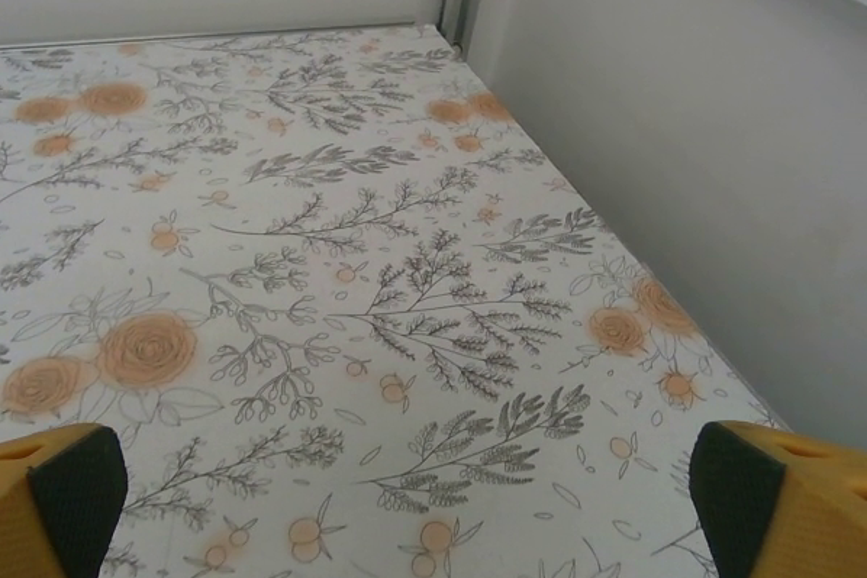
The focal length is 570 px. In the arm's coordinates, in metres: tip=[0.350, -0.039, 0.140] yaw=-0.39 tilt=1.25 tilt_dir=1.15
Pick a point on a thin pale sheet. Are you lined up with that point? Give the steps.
Thin pale sheet: at (376, 358)
Spot straight below the gripper: below the image
Gap right in the image ≈ -0.002 m
Gap up in the image ≈ 0.106 m
Image right, in the arm's axes = (cos(yaw), sin(yaw)) = (cos(-0.39), sin(-0.39)) = (0.925, -0.380)
Image up, in the arm's axes = (-sin(yaw), cos(yaw)) = (0.380, 0.925)
Move = gap right × image right + gap up × image up = -0.002 × (0.925, -0.380) + 0.106 × (0.380, 0.925) = (0.038, 0.099) m
New position = tip + move = (0.350, -0.039) + (0.038, 0.099) = (0.388, 0.060) m
Distance to move = √(0.038² + 0.099²) = 0.106 m
Lined up (within 0.02 m)? 0.106 ≥ 0.02, so no
